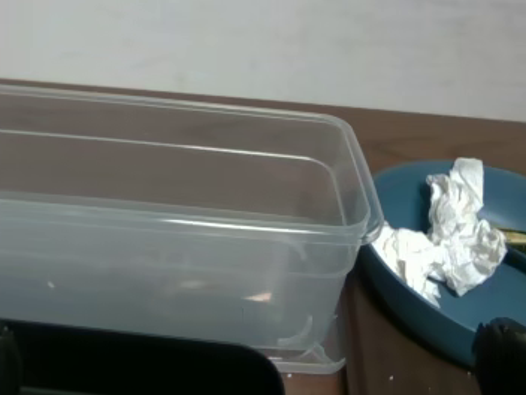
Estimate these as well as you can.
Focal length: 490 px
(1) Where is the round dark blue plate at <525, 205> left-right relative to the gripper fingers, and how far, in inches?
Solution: Maybe 9.0 in to the right.
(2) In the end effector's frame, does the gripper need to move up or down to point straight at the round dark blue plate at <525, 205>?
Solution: The gripper should go down.
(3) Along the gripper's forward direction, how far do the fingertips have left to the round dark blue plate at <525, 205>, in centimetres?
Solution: Around 27.0 cm to go.
